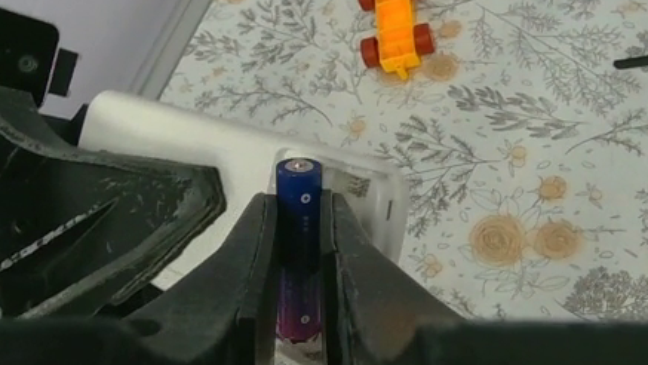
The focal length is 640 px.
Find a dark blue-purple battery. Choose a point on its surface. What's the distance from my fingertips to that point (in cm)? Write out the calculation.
Where the fingertips would meet: pixel (299, 209), depth ≈ 14.9 cm
Dark blue-purple battery: pixel (298, 171), depth ≈ 13.8 cm
Forward = object depth - fingertip depth = 13.8 - 14.9 = -1.1 cm
Right of the fingertips ≈ 0.0 cm
Down from the fingertips ≈ -0.9 cm
Distance = √(forward² + right² + down²) = √((-1.1)² + 0.0² + (-0.9)²) = 1.4 cm
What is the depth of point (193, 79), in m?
0.671
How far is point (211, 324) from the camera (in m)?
0.076
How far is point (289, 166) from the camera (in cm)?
14.2
